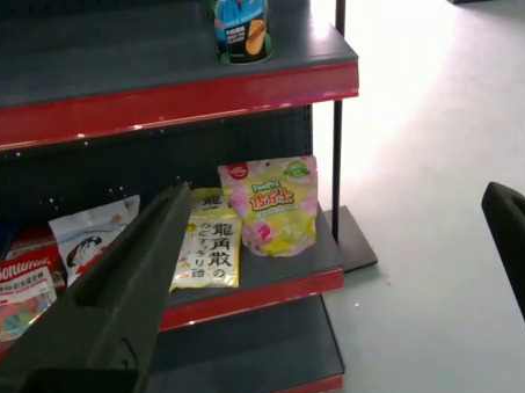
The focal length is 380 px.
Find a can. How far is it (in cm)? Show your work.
Pixel: (241, 52)
Edges: (216, 33), (268, 28)
Span in pixels = √((268 - 216)² + (33 - 28)²) = 52 px
Physical span ≈ 5.6 cm
Depth = focal length × physical span / span in pixels = 380 × 5.6 / 52 = 40.9 cm
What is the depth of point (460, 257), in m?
1.48
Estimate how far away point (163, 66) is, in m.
0.43
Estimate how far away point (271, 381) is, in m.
1.01
